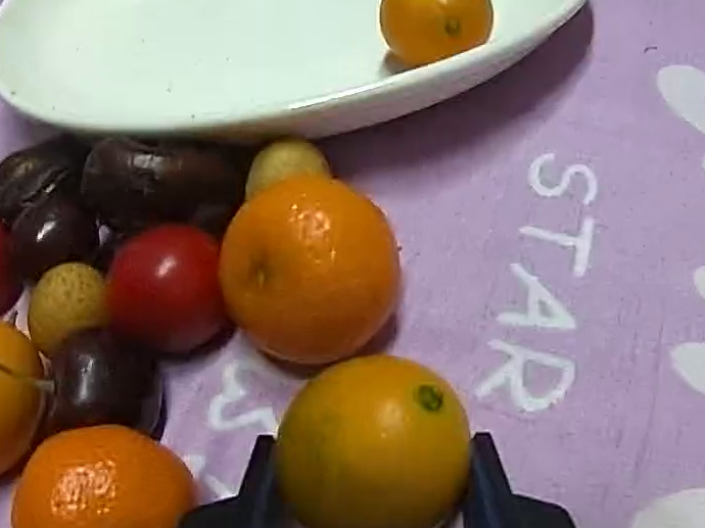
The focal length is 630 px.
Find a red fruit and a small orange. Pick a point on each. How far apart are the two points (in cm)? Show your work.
Red fruit: at (162, 289), depth ≈ 13.7 cm
Small orange: at (311, 257), depth ≈ 12.4 cm
Difference across the image ≈ 3.6 cm
Depth difference = 13.7 − 12.4 = 1.3 cm
Distance = √(difference across the image² + depth difference²) = √(3.6² + 1.3²) = 3.8 cm
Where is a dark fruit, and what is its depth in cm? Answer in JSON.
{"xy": [106, 382], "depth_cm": 12.5}
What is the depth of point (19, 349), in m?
0.130
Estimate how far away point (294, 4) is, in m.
0.236
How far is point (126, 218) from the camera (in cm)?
15.1
